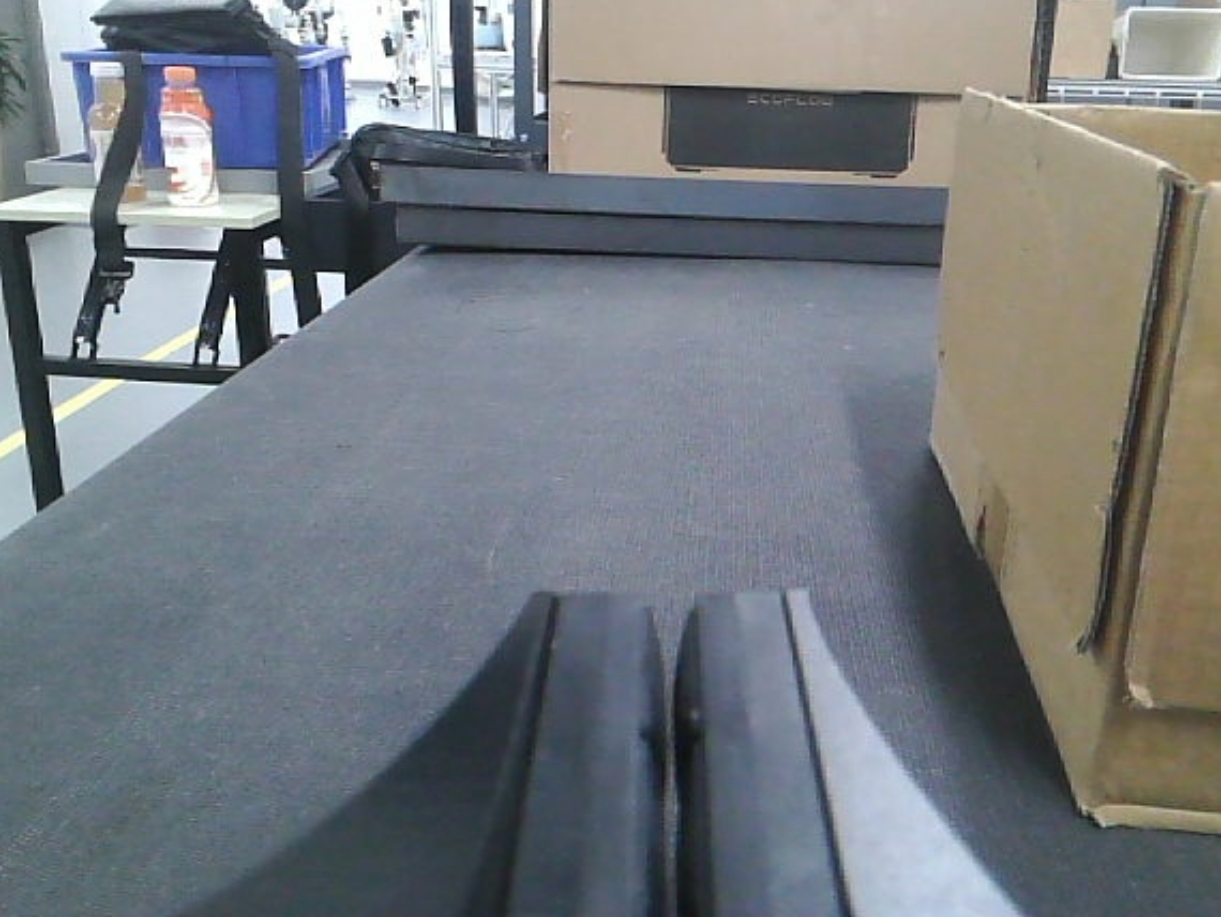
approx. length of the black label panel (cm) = 23
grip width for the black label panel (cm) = 7
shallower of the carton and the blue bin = carton
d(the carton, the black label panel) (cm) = 76
